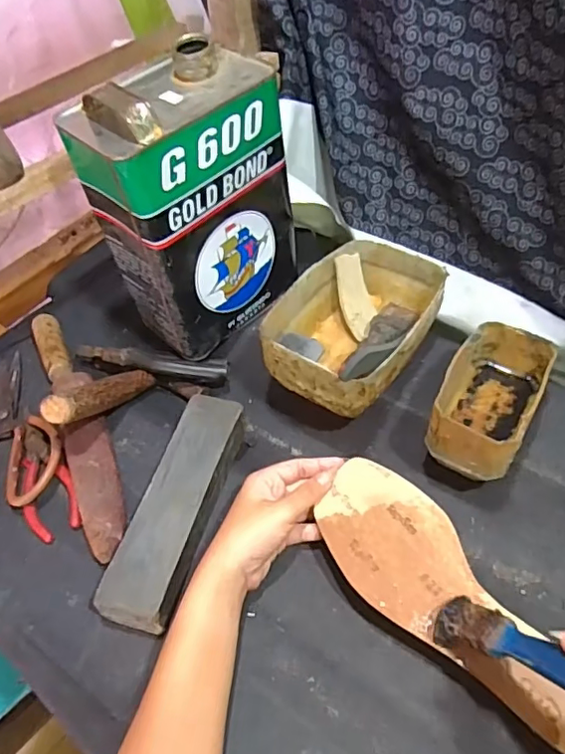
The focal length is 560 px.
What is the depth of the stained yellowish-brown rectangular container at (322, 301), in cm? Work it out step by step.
Edge pixels: (406, 251), (298, 395)
Actual size ≈ 17.6 cm
Size in the image = √((406 − 298)² + (395 − 251)²) = 180 px
Depth = focal length × actual size ÷ size in the image = 560 × 17.6 ÷ 180 = 54.8 cm
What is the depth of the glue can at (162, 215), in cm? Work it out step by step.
Edge pixels: (146, 65), (255, 318)
Actual size ≈ 26.2 cm
Size in the image = √((255 − 146)² + (318 − 65)²) = 275 px
Depth = focal length × actual size ÷ size in the image = 560 × 26.2 ÷ 275 = 53.4 cm
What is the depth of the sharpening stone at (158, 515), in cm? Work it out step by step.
Edge pixels: (220, 398), (125, 627)
Actual size ≈ 20.5 cm
Size in the image = √((220 − 125)² + (627 − 398)²) = 248 px
Depth = focal length × actual size ÷ size in the image = 560 × 20.5 ÷ 248 = 46.3 cm
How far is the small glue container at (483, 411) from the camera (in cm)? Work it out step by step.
Edge pixels: (519, 329), (455, 472)
Actual size ≈ 13.5 cm
Size in the image = √((519 − 455)² + (472 − 329)²) = 157 px
Depth = focal length × actual size ÷ size in the image = 560 × 13.5 ÷ 157 = 48.2 cm
